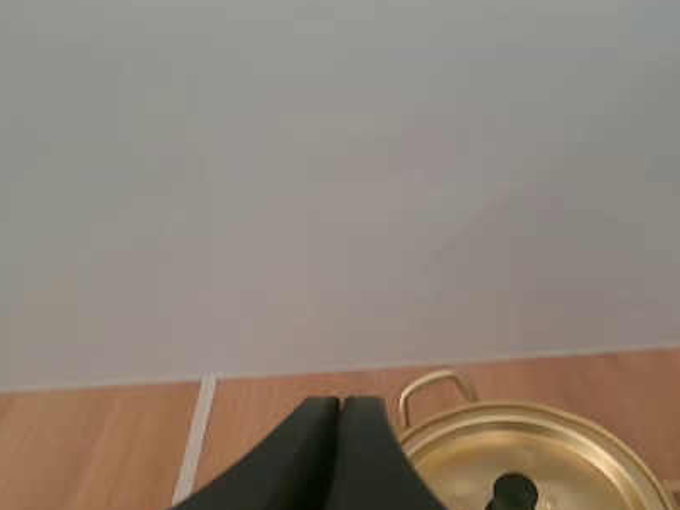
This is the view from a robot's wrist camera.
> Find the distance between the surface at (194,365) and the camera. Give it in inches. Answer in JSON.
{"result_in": 21.7}
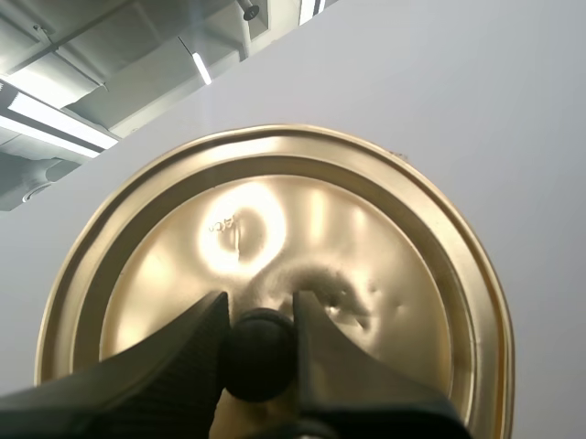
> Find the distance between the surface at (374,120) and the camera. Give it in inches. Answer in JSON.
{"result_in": 10.2}
